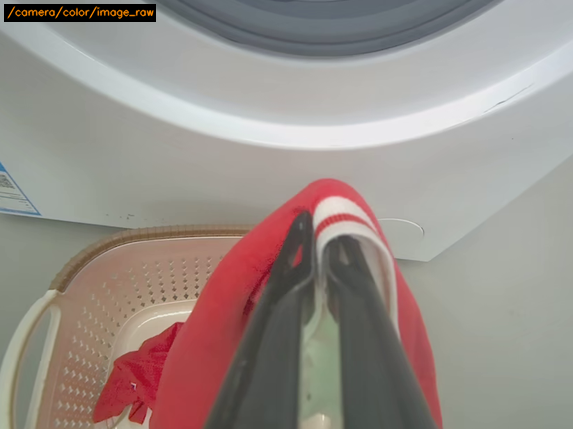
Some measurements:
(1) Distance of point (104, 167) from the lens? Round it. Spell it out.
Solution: Fourteen inches
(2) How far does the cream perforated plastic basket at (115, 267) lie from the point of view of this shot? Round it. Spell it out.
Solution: Fourteen inches
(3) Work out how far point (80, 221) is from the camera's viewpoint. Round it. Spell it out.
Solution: Eighteen inches
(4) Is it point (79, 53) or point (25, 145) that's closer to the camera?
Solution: Point (79, 53)
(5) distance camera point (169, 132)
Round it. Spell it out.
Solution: Twelve inches
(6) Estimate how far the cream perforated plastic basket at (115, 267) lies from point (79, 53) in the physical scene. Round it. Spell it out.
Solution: Eight inches
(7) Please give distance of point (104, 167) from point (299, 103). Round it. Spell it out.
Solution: Eight inches
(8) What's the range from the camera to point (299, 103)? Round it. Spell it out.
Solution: Twelve inches
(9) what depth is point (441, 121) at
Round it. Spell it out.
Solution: Eleven inches
